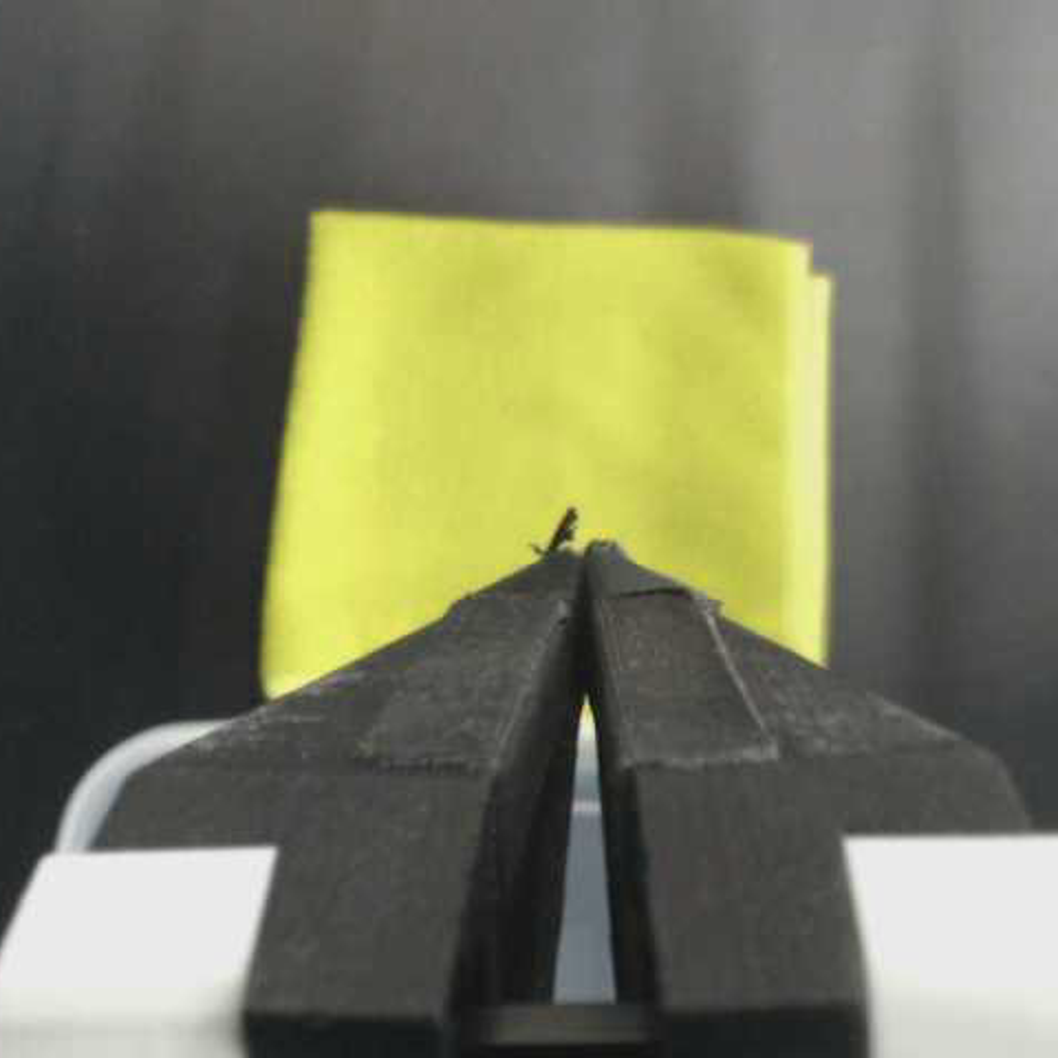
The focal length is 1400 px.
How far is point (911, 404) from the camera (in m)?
0.414
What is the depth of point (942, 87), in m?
0.433
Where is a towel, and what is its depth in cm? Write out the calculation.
Pixel: (552, 422)
Opposite edges: (280, 453), (827, 458)
Apparent span = sqrt((827 - 280)**2 + (458 - 453)**2) = 547 px
True span ~ 15.5 cm
Depth = focal length * true span / apparent span = 1400 * 15.5 / 547 = 39.7 cm
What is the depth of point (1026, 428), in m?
0.413
